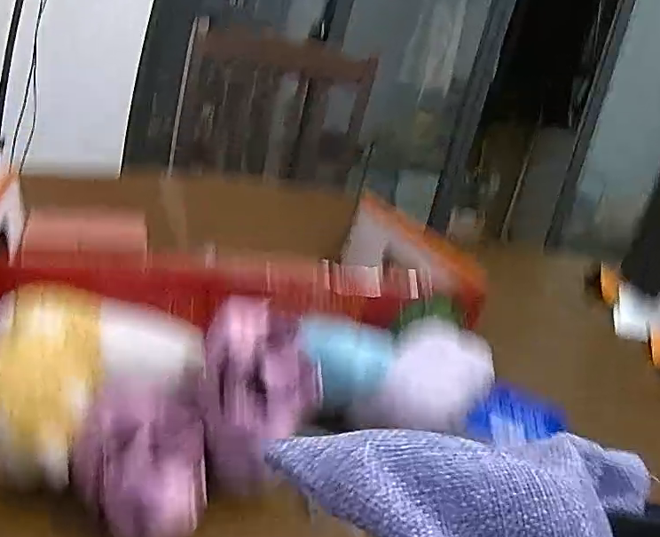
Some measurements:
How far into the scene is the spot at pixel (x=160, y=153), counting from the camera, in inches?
82.8 inches
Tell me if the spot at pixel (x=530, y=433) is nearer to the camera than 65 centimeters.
Yep
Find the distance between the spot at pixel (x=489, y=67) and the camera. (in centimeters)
228.0 centimeters
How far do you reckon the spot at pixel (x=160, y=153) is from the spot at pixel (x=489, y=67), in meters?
1.166 meters
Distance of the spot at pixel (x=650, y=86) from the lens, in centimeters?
250.3 centimeters
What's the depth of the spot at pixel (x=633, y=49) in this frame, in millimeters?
2406 millimeters
